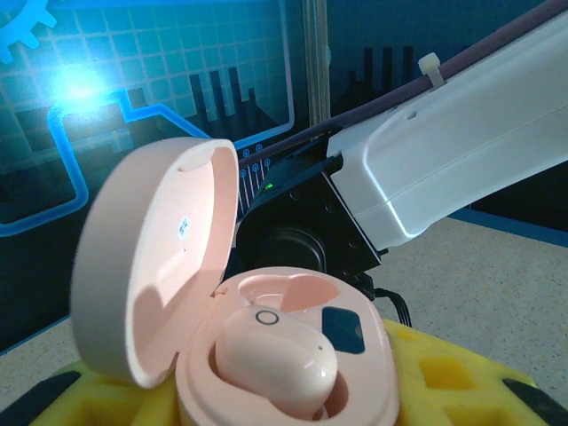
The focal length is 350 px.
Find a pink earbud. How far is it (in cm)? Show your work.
Pixel: (275, 359)
Endpoints: (222, 328), (332, 388)
Size in pixels = √((332 - 222)² + (388 - 328)²) = 125 px
Actual size ≈ 2.0 cm
Distance = focal length × actual size / size in pixels = 350 × 2.0 / 125 = 5.6 cm
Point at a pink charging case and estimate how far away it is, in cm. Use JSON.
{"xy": [150, 266], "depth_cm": 7.0}
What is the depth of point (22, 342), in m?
0.50
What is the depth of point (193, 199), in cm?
8.1
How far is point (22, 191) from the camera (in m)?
0.46
